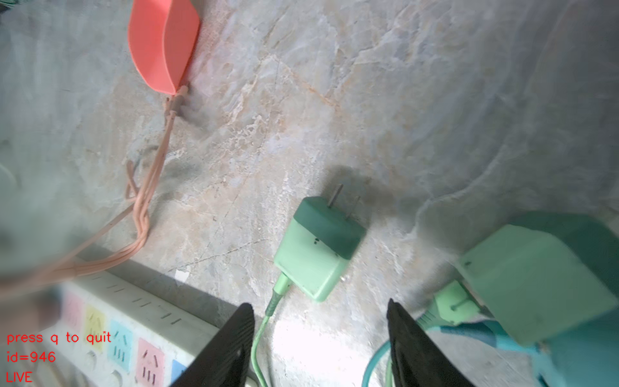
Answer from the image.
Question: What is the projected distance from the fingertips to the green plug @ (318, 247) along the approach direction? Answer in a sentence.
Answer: The forward distance from the fingertips along the approach axis to the green plug @ (318, 247) is 3.2 centimeters.

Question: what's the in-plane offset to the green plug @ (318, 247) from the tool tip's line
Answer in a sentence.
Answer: Centering the claw on the green plug @ (318, 247) means moving it 0.1 centimeters to the right and 0.7 centimeters up.

